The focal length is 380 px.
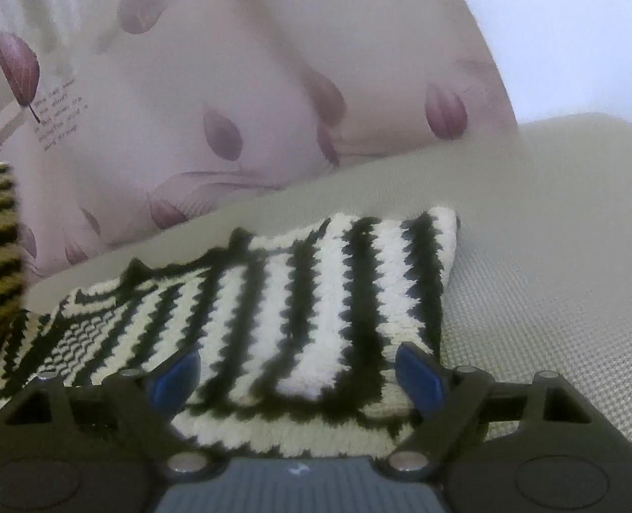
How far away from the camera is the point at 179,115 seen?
1.580ft

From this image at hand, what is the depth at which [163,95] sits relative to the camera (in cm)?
46.5

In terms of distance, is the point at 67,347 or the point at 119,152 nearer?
the point at 67,347

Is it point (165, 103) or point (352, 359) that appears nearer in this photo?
point (352, 359)

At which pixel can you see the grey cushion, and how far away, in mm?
(580, 289), 177 mm

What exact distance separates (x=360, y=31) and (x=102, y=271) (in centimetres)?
50.2

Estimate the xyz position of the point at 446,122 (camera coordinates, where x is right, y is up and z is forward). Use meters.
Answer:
(0.174, 0.178, 0.451)

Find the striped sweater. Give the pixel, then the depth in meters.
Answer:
(303, 299), 0.232 meters

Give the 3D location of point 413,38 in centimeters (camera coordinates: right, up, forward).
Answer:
(12.2, 26.7, 39.1)

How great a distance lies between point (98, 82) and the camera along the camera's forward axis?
0.44 m

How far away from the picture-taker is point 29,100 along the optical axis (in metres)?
0.40

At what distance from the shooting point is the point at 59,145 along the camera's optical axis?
1.519 ft

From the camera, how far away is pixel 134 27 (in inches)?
15.97

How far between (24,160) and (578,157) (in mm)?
858

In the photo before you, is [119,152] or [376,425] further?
[119,152]

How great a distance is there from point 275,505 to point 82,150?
599mm

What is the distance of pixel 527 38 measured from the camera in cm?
38.1

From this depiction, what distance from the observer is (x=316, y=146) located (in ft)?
1.63

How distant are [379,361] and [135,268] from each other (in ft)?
1.16
